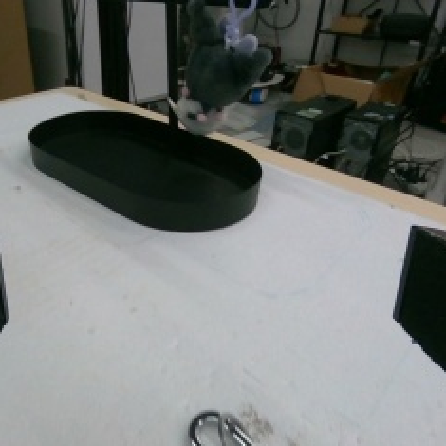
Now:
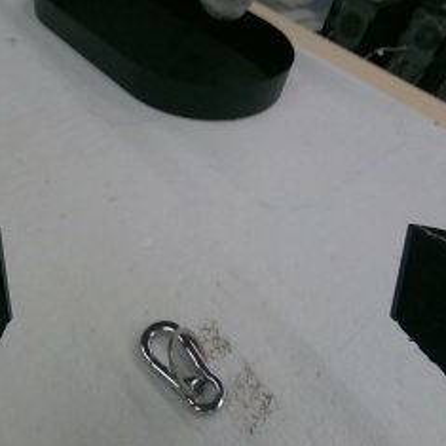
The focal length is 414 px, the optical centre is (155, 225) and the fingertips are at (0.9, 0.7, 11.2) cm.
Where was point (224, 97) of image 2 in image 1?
[211, 210]
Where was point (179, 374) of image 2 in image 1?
out of view
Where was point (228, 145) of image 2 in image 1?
[223, 249]
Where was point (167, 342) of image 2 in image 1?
[217, 432]
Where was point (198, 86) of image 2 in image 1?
[189, 203]
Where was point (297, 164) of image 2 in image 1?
[286, 256]
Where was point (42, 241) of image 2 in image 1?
[77, 357]
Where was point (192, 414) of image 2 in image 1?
out of view
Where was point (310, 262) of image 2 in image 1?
[321, 338]
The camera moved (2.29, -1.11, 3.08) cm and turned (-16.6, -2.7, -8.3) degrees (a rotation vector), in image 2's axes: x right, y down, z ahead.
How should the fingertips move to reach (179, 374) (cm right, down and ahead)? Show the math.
In image 1: out of view, so can't triangulate
Depth by eye ≈ 18.8 cm
Right of the camera = (x - centre x) · depth / focal length = (179 - 155) · 18.8 / 414 = 1.1 cm
Down from the camera = (y - centre y) · depth / focal length = (374 - 225) · 18.8 / 414 = 6.8 cm
Offset = (right, down, depth) - fingertips = (1.1, 6.8, 18.8) - (0.9, 0.7, 11.2) = (0.2, 6.1, 7.6) cm
Is that point where the fingertips would close? no
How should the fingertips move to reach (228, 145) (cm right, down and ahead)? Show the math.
In image 1: (223, 249)
Lens distortion: small
With the camera's turn undone = (223, 249) rotated by (16.6, 2.7, 8.3) degrees = (250, 139)
Shift in x = 250 - 228 = 22 px
Pixels from centre = 250 - 155 = 95 px
Depth = (focal length · move right - pixels from centre · move ahead) / shift = (414 · 2.29 - 95 · 3.08) / 22 = (948.06 - 292.6) / 22 = 655.46 / 22 = 29.8 cm
Right of the camera = (x - centre x) · depth / focal length = (228 - 155) · 29.8 / 414 = 5.3 cm
Down from the camera = (y - centre y) · depth / focal length = (145 - 225) · 29.8 / 414 = -5.8 cm
Offset = (right, down, depth) - fingertips = (5.3, -5.8, 29.8) - (0.9, 0.7, 11.2) = (4.4, -6.5, 18.6) cm
Is that point where the fingertips would close? no
